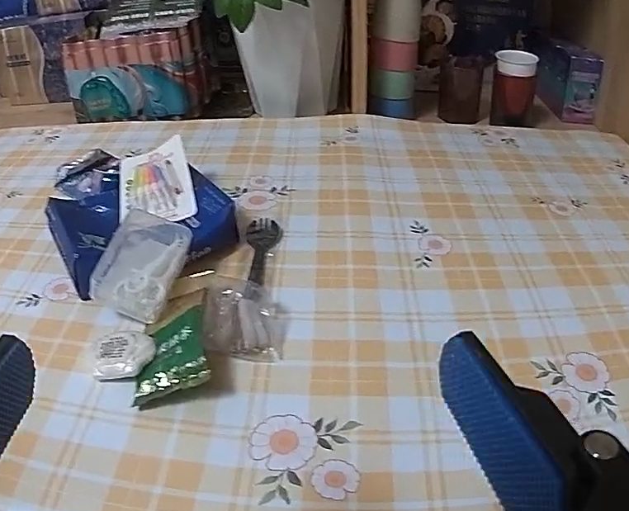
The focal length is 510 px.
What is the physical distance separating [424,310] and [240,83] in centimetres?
63.3

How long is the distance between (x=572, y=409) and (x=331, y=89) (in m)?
0.558

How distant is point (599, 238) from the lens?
0.447 meters

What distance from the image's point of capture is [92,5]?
77.0 cm

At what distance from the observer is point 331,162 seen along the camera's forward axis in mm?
569

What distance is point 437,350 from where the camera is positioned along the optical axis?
1.122 ft

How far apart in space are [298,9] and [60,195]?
375 mm

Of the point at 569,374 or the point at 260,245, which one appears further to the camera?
the point at 260,245

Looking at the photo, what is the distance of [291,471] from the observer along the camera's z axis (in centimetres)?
26.7

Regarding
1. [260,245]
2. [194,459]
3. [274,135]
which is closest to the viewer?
[194,459]

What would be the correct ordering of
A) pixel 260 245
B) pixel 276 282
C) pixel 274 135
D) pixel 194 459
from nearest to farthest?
pixel 194 459
pixel 276 282
pixel 260 245
pixel 274 135

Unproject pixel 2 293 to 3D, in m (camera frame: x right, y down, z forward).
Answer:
(-0.260, 0.038, 0.372)

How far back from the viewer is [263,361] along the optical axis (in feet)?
1.095

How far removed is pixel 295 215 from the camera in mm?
479

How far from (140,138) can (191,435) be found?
460mm

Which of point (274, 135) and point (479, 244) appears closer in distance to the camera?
point (479, 244)

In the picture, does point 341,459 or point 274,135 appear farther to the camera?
point 274,135

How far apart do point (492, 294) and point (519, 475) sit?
32.7 centimetres

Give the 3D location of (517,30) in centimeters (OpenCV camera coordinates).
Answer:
(39.4, -40.4, 83.3)

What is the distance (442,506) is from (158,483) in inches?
6.14

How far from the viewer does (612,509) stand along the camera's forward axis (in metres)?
0.059

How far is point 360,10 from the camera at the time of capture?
1.924 feet

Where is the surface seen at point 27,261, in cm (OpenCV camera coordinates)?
(-25.8, 1.0, 41.0)
